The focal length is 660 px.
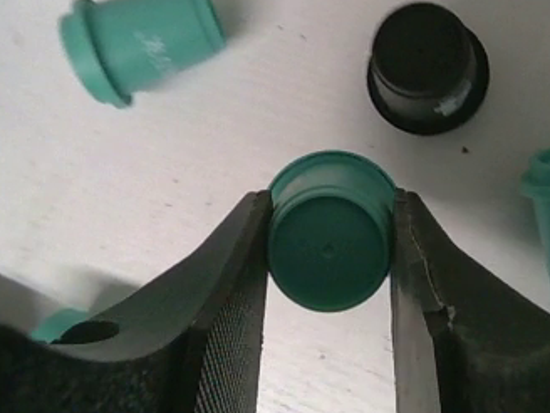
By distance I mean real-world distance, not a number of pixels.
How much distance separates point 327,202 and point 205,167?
0.335 feet

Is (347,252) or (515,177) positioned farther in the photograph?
(515,177)

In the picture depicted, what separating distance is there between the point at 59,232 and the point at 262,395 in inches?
7.92

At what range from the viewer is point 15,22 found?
9.24 inches

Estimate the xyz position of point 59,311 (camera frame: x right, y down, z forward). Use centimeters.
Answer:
(-6.9, 3.3, 22.5)

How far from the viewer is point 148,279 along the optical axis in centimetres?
22.7

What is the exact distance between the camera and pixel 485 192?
0.198m

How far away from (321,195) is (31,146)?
5.76 inches

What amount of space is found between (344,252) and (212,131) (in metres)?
0.111

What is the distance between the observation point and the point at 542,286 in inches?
7.68

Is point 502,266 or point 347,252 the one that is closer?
point 347,252

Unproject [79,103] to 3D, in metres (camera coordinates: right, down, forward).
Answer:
(-0.067, -0.036, 0.230)

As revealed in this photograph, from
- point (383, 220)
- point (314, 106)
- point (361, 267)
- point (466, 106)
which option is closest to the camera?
point (361, 267)

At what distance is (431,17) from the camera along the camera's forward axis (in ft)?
0.519

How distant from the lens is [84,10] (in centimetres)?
19.4

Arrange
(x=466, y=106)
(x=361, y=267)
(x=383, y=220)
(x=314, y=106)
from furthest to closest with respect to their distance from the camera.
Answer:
(x=314, y=106) → (x=466, y=106) → (x=383, y=220) → (x=361, y=267)

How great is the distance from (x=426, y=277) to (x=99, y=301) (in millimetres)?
162

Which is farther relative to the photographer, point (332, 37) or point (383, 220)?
point (332, 37)

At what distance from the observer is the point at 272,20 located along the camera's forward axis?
211mm

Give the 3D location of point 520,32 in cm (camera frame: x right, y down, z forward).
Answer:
(7.5, -5.3, 19.2)

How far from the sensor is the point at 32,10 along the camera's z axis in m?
0.233

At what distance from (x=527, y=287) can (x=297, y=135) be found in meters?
0.085

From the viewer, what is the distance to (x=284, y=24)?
0.210 meters
